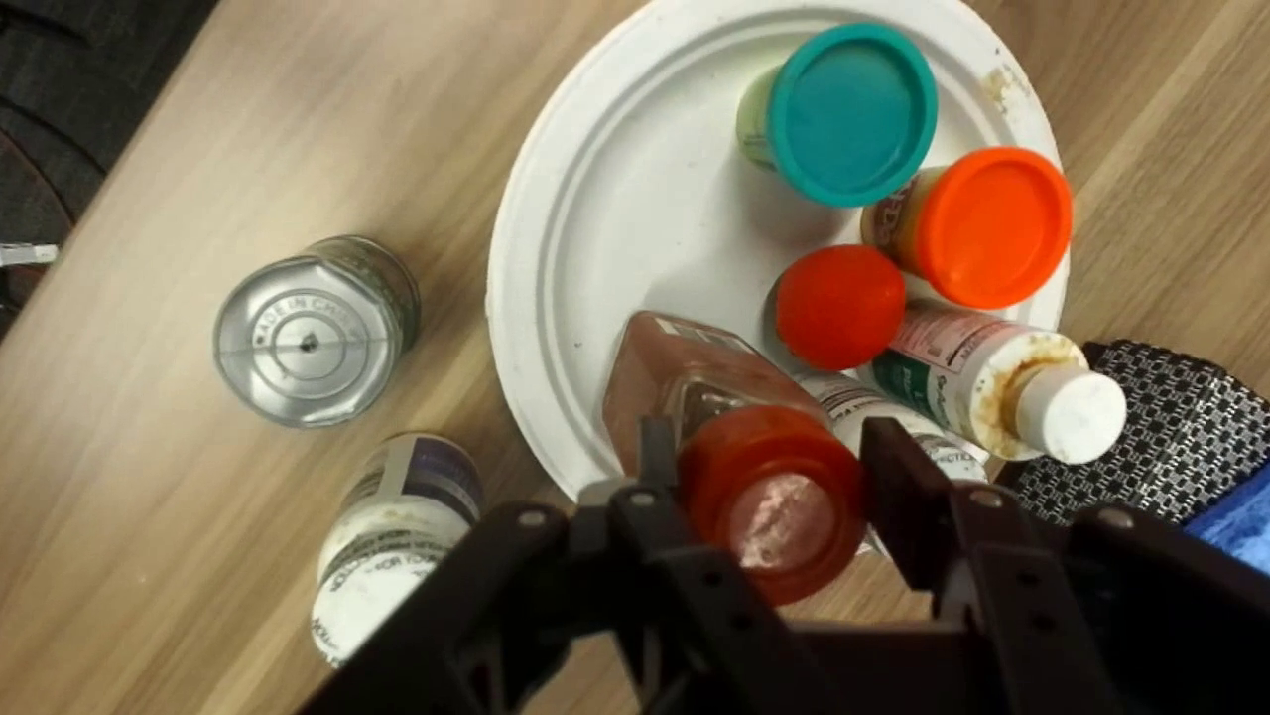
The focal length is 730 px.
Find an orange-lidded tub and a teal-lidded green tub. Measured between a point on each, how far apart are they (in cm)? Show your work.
Orange-lidded tub: at (993, 228), depth ≈ 22.8 cm
Teal-lidded green tub: at (852, 114), depth ≈ 21.2 cm
Difference across the image ≈ 5.7 cm
Depth difference = 22.8 - 21.2 = 1.6 cm
Distance = √(difference across the image² + depth difference²) = √(5.7² + 1.6²) = 5.9 cm
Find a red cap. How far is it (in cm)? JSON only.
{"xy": [774, 507], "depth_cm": 15.2}
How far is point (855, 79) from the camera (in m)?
0.21
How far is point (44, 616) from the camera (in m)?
0.26
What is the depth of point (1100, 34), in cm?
27.8
